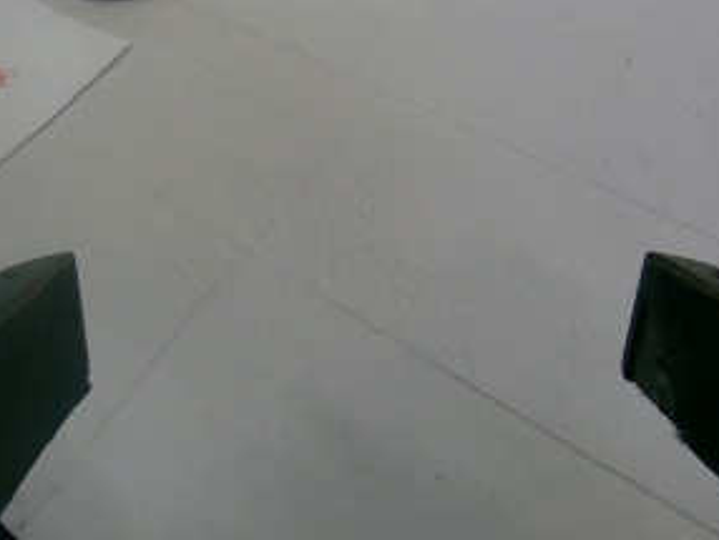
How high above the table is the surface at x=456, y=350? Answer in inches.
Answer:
It's 0.0 inches up.
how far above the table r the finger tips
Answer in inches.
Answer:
I'd estimate 2.7 inches.
